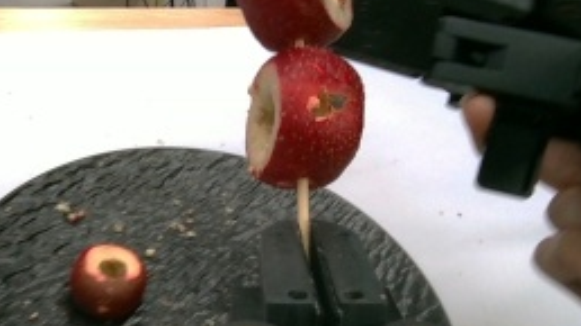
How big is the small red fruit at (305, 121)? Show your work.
Physical size ≈ 2.3 cm
Endpoints: (305, 48), (305, 176)
Size in the image = 176 - 48 = 128 px
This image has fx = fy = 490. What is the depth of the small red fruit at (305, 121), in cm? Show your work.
Depth = focal length * physical size / size in the image = 490 * 2.3 / 128 = 8.8 cm
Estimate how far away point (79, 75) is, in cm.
34.7
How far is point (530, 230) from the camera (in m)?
0.35
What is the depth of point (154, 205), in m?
0.24
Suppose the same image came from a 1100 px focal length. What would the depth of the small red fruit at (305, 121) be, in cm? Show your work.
Depth = focal length * physical size / size in the image = 1100 * 2.3 / 128 = 19.8 cm
